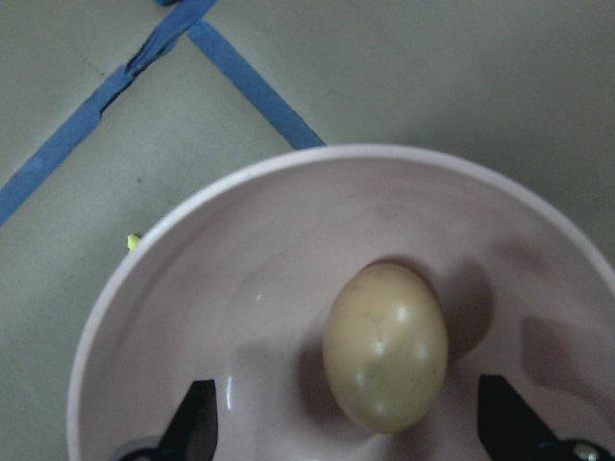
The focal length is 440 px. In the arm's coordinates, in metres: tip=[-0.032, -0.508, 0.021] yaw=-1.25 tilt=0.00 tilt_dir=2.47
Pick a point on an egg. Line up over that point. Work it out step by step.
Egg: at (384, 348)
Spot straight below the gripper: (344, 391)
Error right in the picture ≈ 0.012 m
Error up in the picture ≈ 0.022 m
Picture right, in the arm's axes = (cos(yaw), sin(yaw)) = (cos(-1.25), sin(-1.25)) = (0.315, -0.949)
Picture up, in the arm's axes = (-sin(yaw), cos(yaw)) = (0.949, 0.315)
Move = error right * picture right + error up * picture up = 0.012 * (0.315, -0.949) + 0.022 * (0.949, 0.315) = (0.025, -0.004) m
Target = tip + move = (-0.032, -0.508) + (0.025, -0.004) = (-0.007, -0.512) m
Length of the move = sqrt(0.025^2 + (-0.004)^2) = 0.025 m
Lined up already (within 0.02 m)? 0.025 >= 0.02, so no
